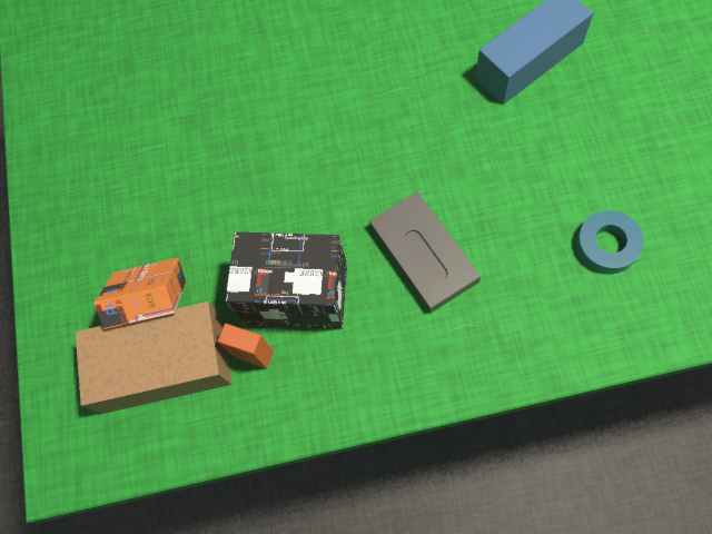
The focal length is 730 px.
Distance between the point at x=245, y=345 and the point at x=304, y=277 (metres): 0.09 m
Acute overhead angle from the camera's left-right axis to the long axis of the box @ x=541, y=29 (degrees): 39°
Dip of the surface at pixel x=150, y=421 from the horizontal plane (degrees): 0°
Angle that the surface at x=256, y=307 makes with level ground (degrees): 89°
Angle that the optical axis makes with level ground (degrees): 70°
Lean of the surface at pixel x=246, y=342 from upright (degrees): 90°
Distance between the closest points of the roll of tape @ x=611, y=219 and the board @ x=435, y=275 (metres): 0.11 m
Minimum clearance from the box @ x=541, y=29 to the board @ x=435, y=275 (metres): 0.15 m
